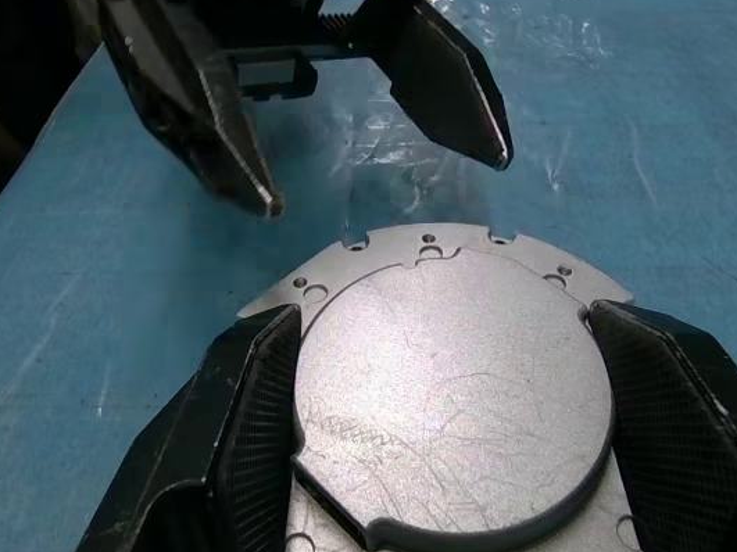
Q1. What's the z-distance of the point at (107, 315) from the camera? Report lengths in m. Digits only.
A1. 0.17

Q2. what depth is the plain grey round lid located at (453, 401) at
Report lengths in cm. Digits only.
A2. 8

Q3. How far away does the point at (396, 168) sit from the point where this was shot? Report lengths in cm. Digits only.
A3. 21

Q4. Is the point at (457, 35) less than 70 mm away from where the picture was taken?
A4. no

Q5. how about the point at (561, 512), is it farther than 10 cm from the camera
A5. no

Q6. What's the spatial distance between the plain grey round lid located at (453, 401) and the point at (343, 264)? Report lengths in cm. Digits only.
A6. 4

